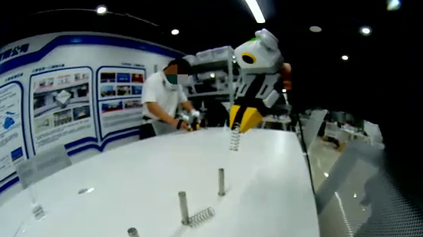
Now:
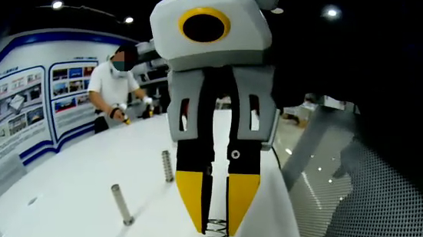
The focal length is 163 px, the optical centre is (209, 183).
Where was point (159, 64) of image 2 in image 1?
[205, 78]
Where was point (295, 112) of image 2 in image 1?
[335, 135]
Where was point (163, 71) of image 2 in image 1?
[210, 85]
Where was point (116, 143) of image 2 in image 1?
[166, 151]
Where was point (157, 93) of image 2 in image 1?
[203, 107]
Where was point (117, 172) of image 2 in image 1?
[171, 179]
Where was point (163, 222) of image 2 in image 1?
[217, 226]
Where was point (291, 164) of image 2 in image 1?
[324, 189]
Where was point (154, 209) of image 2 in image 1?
[209, 214]
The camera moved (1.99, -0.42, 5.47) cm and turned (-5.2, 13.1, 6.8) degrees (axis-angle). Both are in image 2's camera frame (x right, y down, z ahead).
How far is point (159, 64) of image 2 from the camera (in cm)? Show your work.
Match in image 1: (205, 78)
Lens distortion: too large to triangulate
Depth ≈ 253.4 cm
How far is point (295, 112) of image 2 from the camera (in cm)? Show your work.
Match in image 1: (335, 135)
Lens distortion: too large to triangulate
Depth ≈ 447.8 cm
